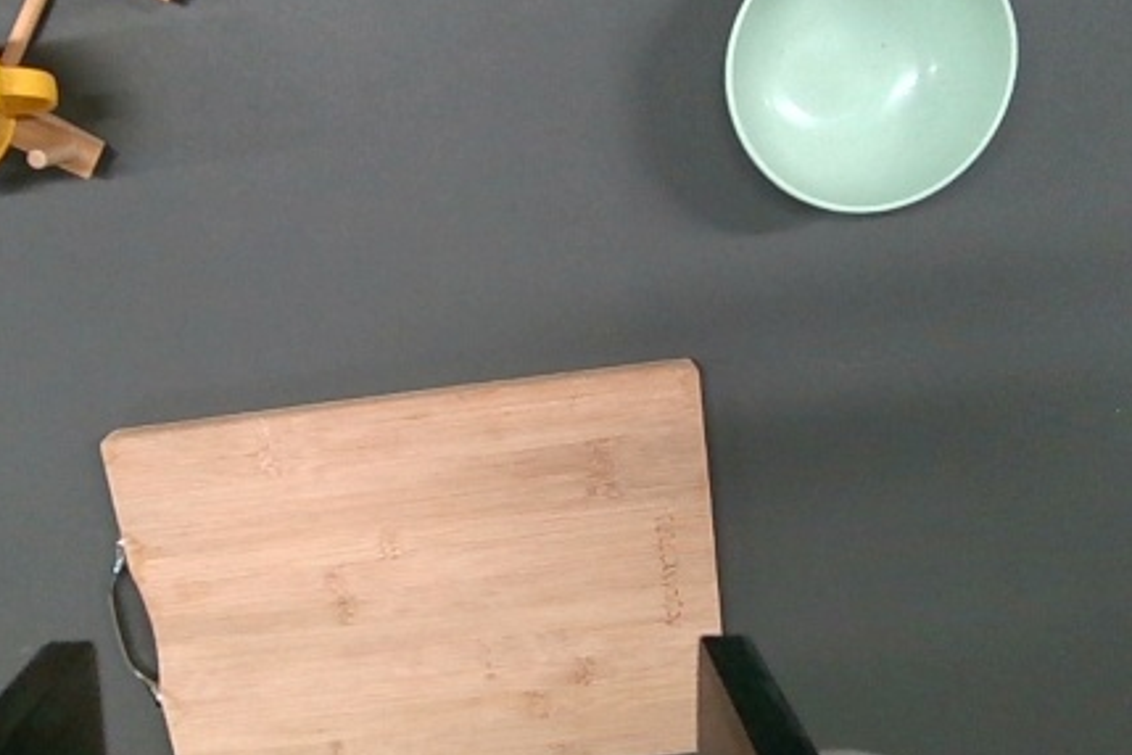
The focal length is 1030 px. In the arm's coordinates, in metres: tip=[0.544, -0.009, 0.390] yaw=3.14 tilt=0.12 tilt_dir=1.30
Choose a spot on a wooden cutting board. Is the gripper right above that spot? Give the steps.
Wooden cutting board: pixel (439, 584)
Where the gripper would land: (471, 281)
Error right in the picture: about -0.022 m
Error up in the picture: about -0.173 m
Picture right, in the arm's axes = (cos(yaw), sin(yaw)) = (cos(3.14), sin(3.14)) = (-1.000, 0.002)
Picture up, in the arm's axes = (-sin(yaw), cos(yaw)) = (-0.002, -1.000)
Move = error right * picture right + error up * picture up = -0.022 * (-1.000, 0.002) + (-0.173) * (-0.002, -1.000) = (0.022, 0.173) m
Goal = tip + move = (0.544, -0.009) + (0.022, 0.173) = (0.566, 0.164) m
Length of the move = sqrt(0.022^2 + 0.173^2) = 0.174 m
Lined up (within 0.02 m)? 0.174 >= 0.02, so no
